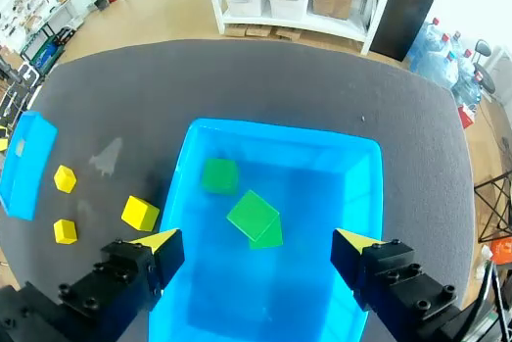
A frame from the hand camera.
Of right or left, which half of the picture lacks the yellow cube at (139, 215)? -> Right.
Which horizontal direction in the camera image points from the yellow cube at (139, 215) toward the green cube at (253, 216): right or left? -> Right.
